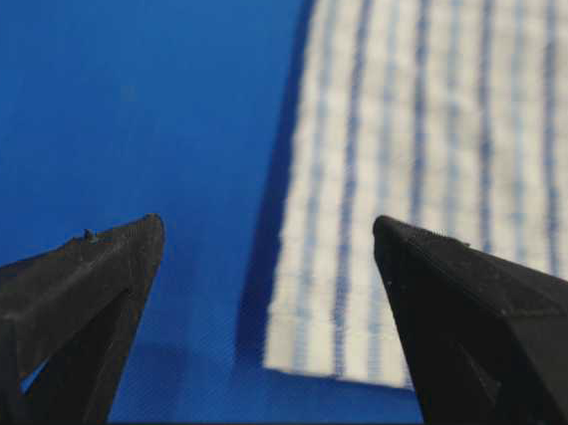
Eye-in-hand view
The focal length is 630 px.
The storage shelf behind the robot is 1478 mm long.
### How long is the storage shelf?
The storage shelf is 1478 mm long.

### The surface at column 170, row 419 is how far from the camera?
It's roughly 21.3 cm from the lens.

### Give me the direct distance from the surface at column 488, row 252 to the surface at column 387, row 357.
Straight line: 5.8 cm.

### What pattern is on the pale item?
It has blue stripes running along it.

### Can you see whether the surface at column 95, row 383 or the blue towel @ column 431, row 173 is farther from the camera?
The blue towel @ column 431, row 173, it's more distant.

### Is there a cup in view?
No, there is no cup in view.

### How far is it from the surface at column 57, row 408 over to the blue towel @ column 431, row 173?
approx 16.7 cm

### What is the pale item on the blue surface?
It is a piece of cloth, like a towel.

